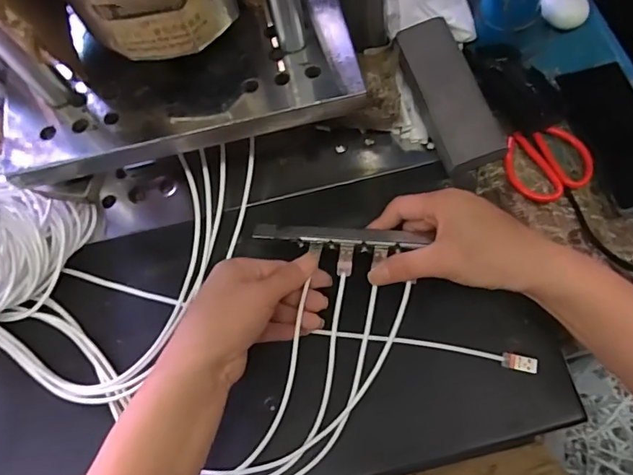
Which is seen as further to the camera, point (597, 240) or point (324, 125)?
point (324, 125)

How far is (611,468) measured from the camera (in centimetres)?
62.9

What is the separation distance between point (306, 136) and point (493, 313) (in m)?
0.256

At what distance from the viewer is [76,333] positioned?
44.0cm

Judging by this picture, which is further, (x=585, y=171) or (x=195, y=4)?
(x=585, y=171)

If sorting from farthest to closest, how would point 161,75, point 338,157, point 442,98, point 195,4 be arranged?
point 338,157 → point 442,98 → point 161,75 → point 195,4

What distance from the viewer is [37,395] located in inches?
16.53

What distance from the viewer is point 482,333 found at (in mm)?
409

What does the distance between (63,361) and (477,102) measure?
43.5 cm

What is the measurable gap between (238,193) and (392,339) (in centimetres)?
19.3

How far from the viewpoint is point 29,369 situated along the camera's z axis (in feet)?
1.413

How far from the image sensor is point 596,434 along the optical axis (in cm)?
66.0

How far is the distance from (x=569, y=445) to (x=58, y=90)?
76.9cm

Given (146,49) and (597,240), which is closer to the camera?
(146,49)

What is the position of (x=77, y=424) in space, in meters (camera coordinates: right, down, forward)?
(-0.199, 0.156, 0.415)

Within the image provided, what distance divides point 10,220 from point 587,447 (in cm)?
74.3

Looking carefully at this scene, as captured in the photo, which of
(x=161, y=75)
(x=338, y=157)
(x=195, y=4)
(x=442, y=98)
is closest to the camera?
(x=195, y=4)

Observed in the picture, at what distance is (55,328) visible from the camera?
1.448 ft

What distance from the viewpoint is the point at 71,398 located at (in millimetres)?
416

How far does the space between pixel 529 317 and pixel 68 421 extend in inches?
15.70

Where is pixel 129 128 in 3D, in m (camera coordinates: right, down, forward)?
(-0.142, -0.084, 0.378)

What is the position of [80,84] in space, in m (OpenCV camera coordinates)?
(-0.189, -0.123, 0.399)

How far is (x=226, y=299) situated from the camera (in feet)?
1.158
